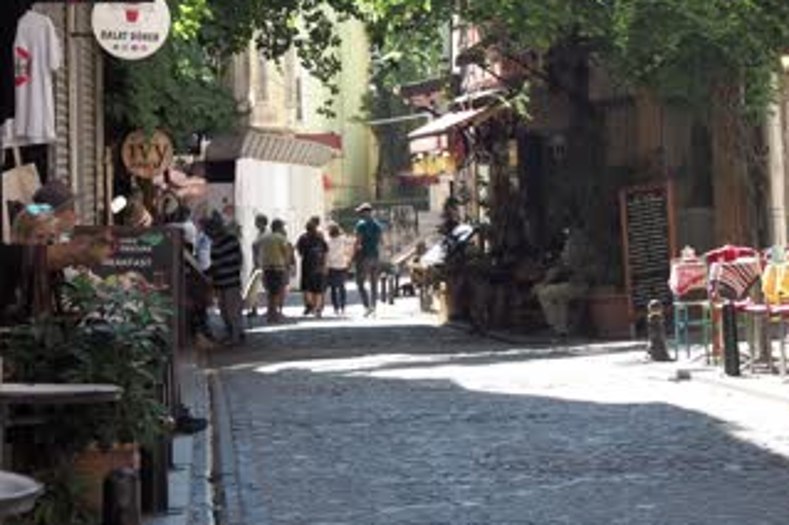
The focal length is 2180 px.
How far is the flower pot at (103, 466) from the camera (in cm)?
937.5
